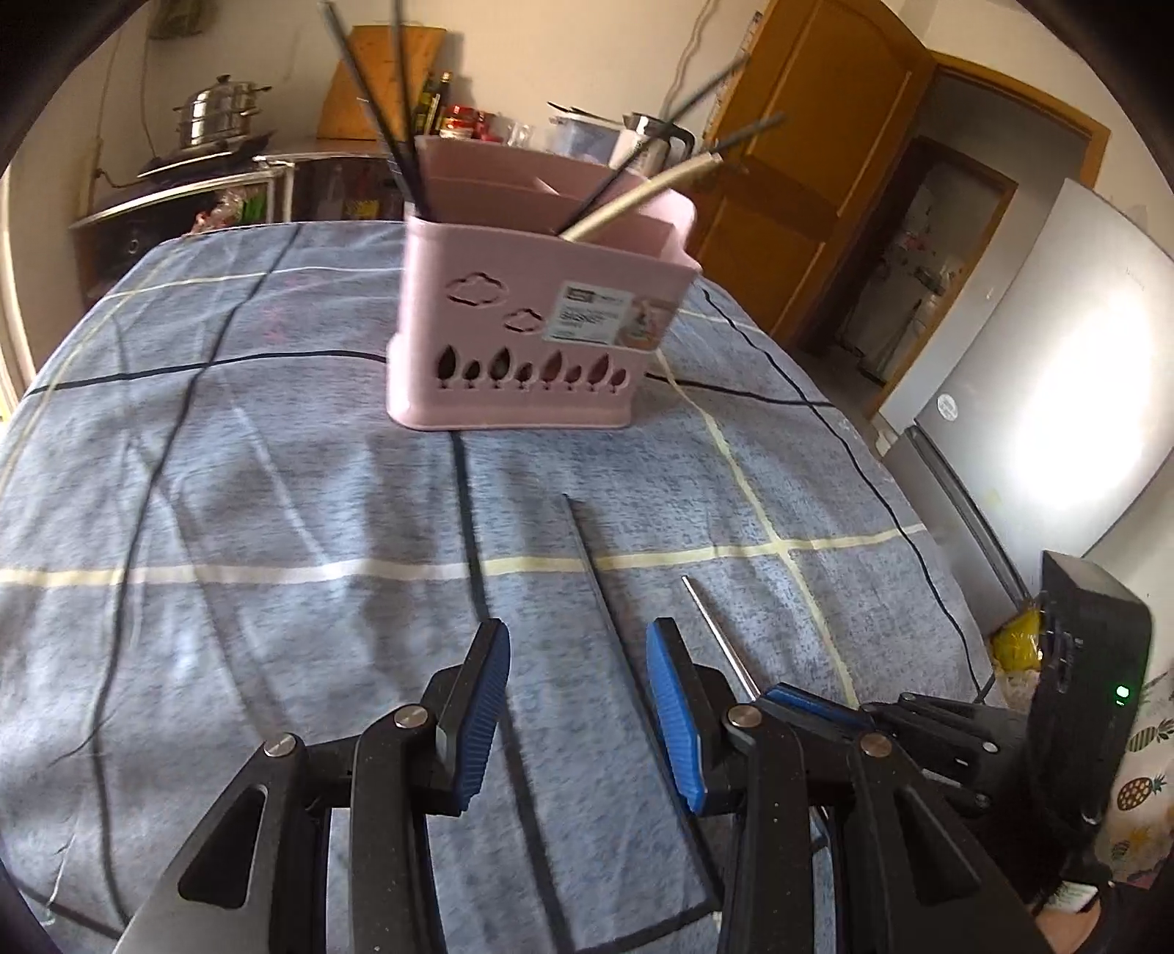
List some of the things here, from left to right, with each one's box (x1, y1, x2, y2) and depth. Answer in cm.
1. pink plastic basket: [387, 137, 700, 429]; 19.9 cm
2. clear plastic container: [547, 114, 620, 165]; 101.9 cm
3. chopstick: [559, 113, 786, 241]; 14.2 cm
4. electric kettle: [608, 113, 695, 177]; 92.1 cm

